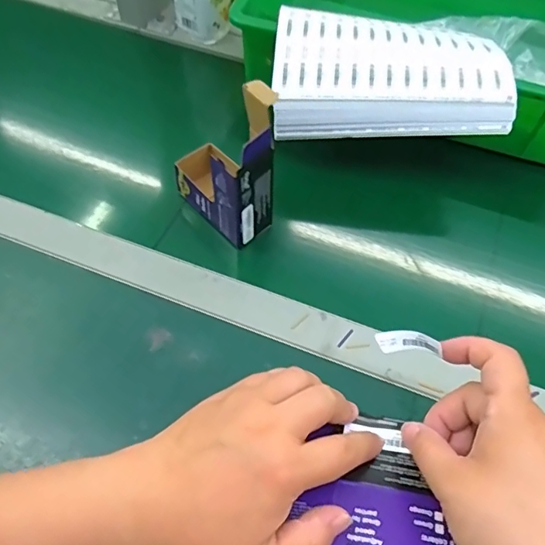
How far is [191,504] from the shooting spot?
24.4 cm

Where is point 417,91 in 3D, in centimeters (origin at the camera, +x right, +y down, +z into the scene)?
(13.1, -16.3, 44.1)

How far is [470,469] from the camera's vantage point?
9.60 inches

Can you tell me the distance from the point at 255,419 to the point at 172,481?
5.2cm

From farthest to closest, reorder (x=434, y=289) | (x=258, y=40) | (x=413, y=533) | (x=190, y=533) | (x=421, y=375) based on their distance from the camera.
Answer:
(x=258, y=40)
(x=434, y=289)
(x=421, y=375)
(x=413, y=533)
(x=190, y=533)

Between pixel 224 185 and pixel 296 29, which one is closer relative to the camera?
pixel 224 185

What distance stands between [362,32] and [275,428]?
0.384m

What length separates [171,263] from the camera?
44.9 centimetres

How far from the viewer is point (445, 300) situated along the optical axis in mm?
449

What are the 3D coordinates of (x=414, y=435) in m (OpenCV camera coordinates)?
(0.083, 0.096, 0.288)

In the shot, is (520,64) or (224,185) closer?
(224,185)

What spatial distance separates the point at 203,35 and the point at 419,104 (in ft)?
1.032

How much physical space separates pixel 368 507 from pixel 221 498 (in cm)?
9.0

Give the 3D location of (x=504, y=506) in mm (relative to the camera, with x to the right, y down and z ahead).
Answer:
(106, 107, 225)

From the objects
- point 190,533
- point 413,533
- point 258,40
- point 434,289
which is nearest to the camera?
point 190,533

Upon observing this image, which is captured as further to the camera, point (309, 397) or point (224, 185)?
point (224, 185)

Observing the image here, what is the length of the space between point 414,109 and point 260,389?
0.989ft

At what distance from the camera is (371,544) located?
0.871 feet

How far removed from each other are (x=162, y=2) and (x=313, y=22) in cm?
27.4

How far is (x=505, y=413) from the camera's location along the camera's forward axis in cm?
24.6

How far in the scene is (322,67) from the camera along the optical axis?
45.4cm

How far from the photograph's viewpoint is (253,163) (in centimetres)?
38.7

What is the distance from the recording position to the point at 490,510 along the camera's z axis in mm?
227
